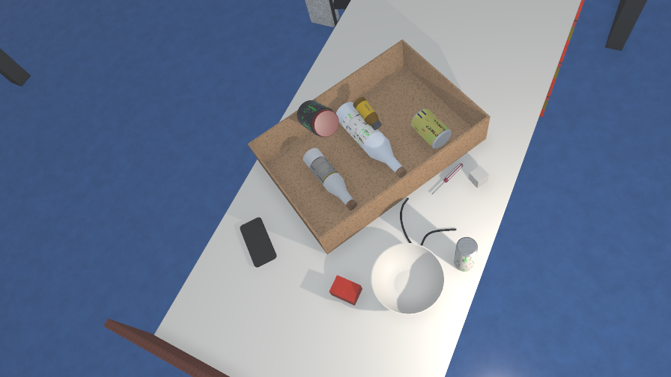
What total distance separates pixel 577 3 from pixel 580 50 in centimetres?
98.4

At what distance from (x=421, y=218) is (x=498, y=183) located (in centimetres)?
24.5

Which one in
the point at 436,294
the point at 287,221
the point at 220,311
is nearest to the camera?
the point at 436,294

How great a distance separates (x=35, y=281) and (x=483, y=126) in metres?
2.330

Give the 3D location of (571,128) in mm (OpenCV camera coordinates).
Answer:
(1137, -291, 2332)

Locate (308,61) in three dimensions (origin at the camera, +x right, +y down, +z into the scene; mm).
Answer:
(-154, -738, 2807)

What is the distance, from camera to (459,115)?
152.5cm

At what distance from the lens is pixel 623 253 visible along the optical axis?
6.675 feet

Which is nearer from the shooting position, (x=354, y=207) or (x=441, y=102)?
(x=354, y=207)

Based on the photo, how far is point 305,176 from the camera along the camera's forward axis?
152.9 centimetres

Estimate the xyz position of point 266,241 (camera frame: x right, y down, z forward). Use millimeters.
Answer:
(-205, 158, 1446)

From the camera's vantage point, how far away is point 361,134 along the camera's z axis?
1.479 metres

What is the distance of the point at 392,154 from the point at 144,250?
155.9 centimetres

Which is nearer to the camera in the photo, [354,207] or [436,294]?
[436,294]

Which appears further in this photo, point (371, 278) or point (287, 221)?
point (287, 221)

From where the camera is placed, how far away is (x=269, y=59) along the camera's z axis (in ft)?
9.409

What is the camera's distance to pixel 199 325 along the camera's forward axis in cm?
137.5

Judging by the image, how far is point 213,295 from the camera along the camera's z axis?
140.9 cm

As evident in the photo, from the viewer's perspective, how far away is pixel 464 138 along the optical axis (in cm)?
138.2

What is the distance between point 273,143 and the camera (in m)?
1.543

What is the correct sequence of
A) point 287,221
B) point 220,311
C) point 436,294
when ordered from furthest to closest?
point 287,221
point 220,311
point 436,294

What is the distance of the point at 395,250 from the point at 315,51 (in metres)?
1.820

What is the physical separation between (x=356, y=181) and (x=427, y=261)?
34.0 centimetres
